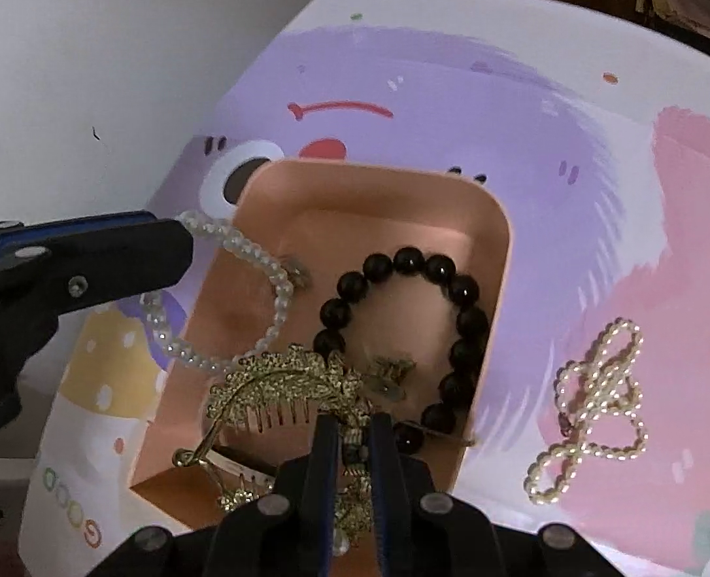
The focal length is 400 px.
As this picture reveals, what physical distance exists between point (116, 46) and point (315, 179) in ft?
2.219

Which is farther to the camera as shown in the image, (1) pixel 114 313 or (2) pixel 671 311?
(1) pixel 114 313

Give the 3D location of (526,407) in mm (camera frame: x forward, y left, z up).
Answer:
(162, -77, -52)

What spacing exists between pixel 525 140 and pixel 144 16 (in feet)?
2.495

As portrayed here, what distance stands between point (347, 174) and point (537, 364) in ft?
0.415

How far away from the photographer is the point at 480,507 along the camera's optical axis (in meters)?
0.150

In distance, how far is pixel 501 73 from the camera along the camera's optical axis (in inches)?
9.64

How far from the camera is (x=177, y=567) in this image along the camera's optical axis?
59 millimetres

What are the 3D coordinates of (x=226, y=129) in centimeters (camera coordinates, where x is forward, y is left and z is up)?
(28.9, 10.0, 12.7)

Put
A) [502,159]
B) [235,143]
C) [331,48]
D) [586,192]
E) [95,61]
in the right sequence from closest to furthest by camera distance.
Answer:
[586,192], [502,159], [235,143], [331,48], [95,61]

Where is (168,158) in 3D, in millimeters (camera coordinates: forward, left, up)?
(766, 399, 287)

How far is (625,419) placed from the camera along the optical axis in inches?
5.78

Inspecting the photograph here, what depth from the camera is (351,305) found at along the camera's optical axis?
19.8 cm

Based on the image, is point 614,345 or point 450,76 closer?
point 614,345

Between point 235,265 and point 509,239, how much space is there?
0.418 feet

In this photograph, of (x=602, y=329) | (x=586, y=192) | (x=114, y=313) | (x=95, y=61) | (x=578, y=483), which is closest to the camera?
(x=578, y=483)

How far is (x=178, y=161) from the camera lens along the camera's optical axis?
0.289 metres

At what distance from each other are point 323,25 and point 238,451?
0.361 m

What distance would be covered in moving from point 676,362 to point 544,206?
0.109 metres

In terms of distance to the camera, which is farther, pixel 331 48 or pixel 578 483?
pixel 331 48

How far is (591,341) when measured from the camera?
6.52 inches

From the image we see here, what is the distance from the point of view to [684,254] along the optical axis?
0.166 m

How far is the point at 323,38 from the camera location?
311 millimetres
